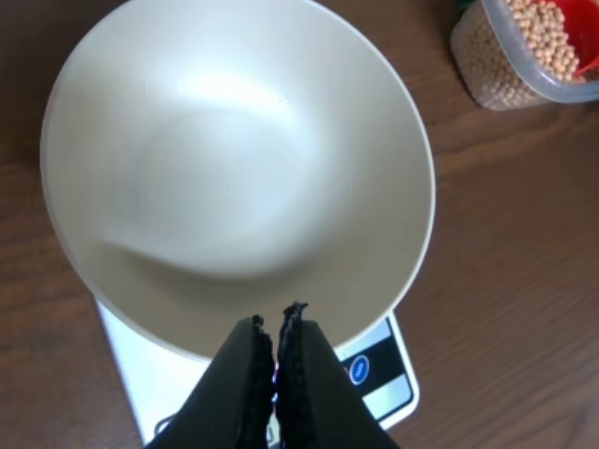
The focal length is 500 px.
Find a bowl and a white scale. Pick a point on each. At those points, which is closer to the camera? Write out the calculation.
Bowl: at (236, 157), depth: about 27.4 cm
White scale: at (161, 374), depth: about 24.2 cm
Depths: 24.2 < 27.4
Closer: white scale
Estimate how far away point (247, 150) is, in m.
0.276
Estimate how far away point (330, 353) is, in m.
0.078
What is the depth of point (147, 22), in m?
0.214
